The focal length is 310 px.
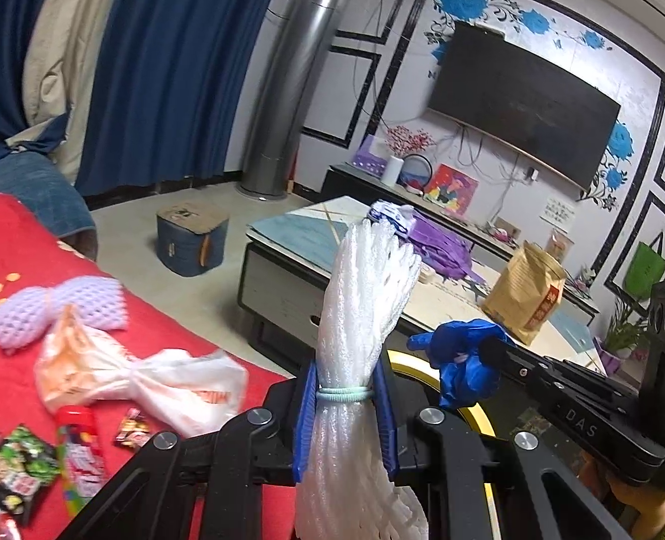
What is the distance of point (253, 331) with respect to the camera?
102.0cm

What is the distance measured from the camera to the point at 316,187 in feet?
8.201

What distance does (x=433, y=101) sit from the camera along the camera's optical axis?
1.791 meters

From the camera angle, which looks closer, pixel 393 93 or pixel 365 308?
pixel 365 308

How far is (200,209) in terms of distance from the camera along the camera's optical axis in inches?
50.91

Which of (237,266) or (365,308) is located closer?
(365,308)

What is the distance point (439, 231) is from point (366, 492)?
1162 mm

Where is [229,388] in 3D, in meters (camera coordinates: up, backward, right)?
(-0.076, -0.182, -0.067)

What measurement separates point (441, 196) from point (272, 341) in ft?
5.043

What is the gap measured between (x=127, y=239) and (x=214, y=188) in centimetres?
99.5

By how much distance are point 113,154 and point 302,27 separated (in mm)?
1519

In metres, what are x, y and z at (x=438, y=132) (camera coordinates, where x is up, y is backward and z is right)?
(0.958, -1.911, 0.722)

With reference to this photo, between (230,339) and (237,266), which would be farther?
(237,266)

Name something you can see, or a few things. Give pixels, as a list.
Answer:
- red blanket (0,236)

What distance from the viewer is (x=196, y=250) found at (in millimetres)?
1202

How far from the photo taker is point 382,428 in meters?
0.081

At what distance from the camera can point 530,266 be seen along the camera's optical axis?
0.715 metres

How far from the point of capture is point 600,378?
149 millimetres
